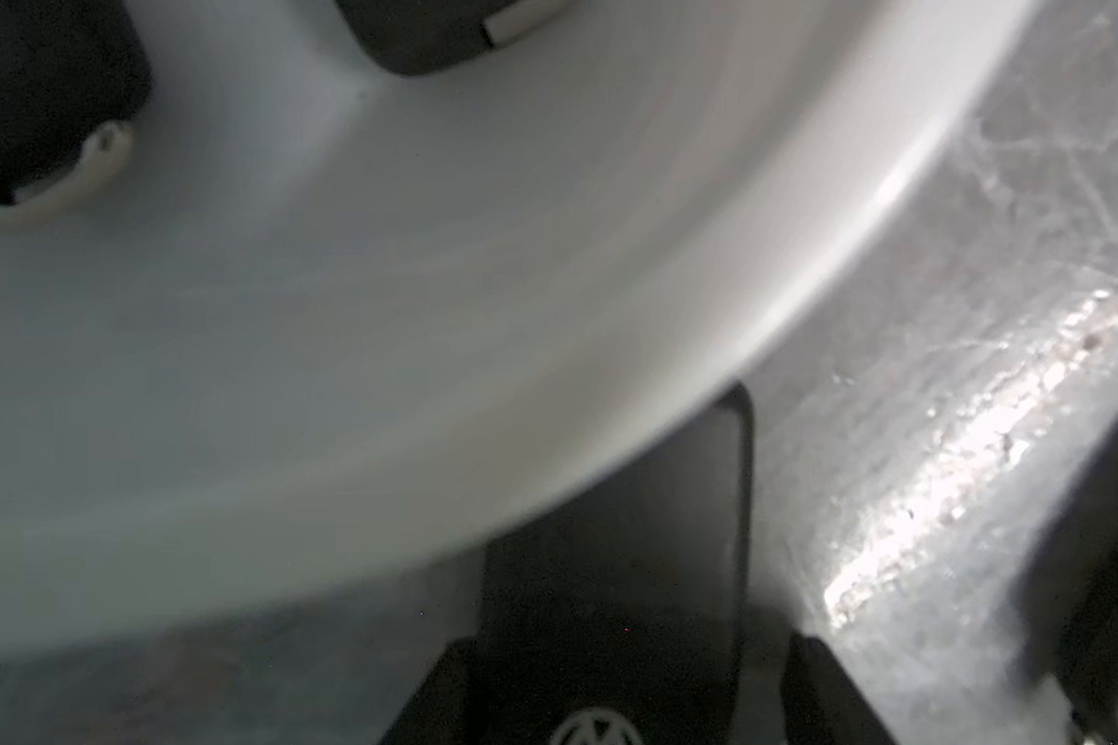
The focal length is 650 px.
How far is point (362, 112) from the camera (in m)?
0.09
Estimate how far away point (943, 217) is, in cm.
9.2
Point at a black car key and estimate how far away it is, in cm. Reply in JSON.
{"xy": [613, 603], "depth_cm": 7.9}
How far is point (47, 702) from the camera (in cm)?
9.8
